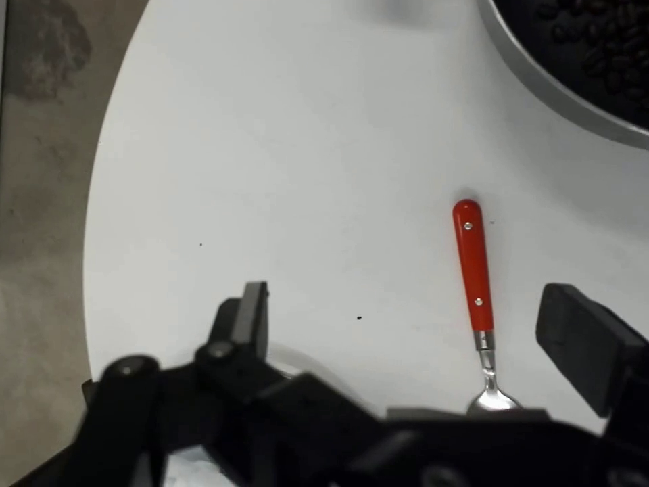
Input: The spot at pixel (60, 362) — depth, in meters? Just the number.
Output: 1.45
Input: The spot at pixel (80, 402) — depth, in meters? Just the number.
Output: 1.45
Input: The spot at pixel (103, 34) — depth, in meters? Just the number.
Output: 1.22
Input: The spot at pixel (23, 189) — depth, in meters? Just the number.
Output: 1.40
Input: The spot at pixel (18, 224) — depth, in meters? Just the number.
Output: 1.42
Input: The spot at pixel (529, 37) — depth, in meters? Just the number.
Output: 0.30
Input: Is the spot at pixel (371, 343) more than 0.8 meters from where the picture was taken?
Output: No
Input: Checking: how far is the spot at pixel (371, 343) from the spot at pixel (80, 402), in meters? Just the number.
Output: 1.38
